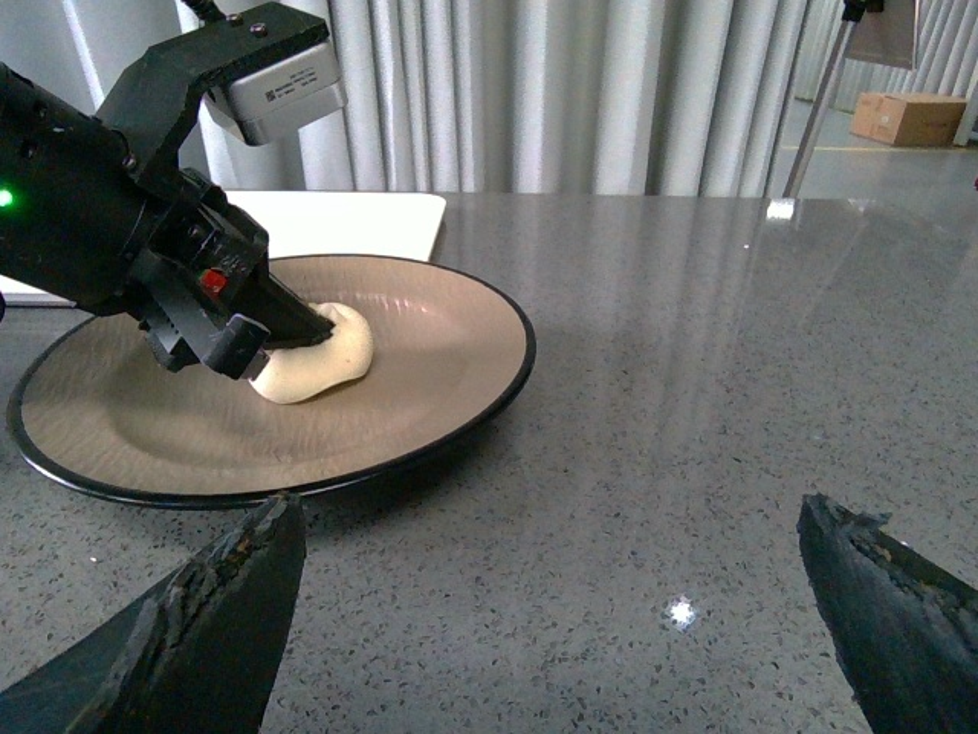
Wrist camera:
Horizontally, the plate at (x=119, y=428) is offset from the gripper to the left.
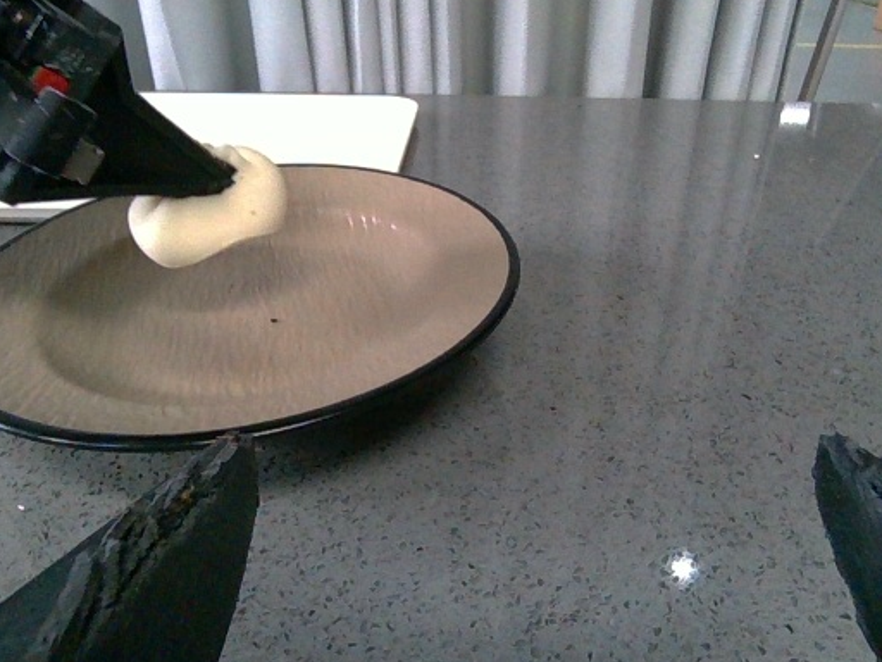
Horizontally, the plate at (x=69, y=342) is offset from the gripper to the left.
